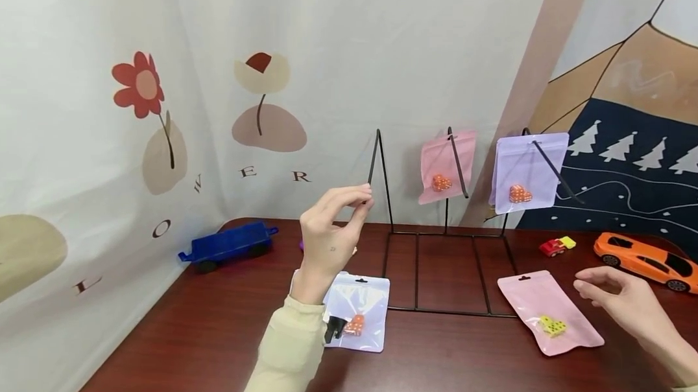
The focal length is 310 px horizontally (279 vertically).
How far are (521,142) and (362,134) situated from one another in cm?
26.8

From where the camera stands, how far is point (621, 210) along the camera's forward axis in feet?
1.875

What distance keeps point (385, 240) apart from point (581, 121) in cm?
44.5

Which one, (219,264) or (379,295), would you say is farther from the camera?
(219,264)

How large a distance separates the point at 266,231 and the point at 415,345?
1.293ft

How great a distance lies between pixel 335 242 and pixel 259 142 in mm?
371

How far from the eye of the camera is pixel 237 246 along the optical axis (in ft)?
2.163

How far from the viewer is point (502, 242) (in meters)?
0.625

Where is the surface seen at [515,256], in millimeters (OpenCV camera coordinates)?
(337, 137, 589)

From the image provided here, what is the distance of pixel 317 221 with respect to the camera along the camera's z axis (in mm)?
337

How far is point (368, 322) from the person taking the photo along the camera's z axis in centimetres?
49.5

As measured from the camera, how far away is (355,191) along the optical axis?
352 millimetres

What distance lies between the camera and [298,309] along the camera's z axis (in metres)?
0.351

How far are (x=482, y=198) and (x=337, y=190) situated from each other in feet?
1.300

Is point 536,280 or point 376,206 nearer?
point 536,280

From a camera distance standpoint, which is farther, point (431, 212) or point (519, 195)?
point (431, 212)

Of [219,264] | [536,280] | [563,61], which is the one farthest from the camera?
[219,264]

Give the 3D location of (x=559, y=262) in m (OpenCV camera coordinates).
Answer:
(0.416, 0.145, 0.564)

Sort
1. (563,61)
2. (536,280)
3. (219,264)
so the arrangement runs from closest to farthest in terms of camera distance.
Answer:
(563,61)
(536,280)
(219,264)

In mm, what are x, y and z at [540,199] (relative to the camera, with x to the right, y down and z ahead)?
(324, 6, 486)

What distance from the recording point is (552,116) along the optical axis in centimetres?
48.7

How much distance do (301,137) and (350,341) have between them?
40.6cm

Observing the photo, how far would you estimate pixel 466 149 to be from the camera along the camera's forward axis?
19.51 inches
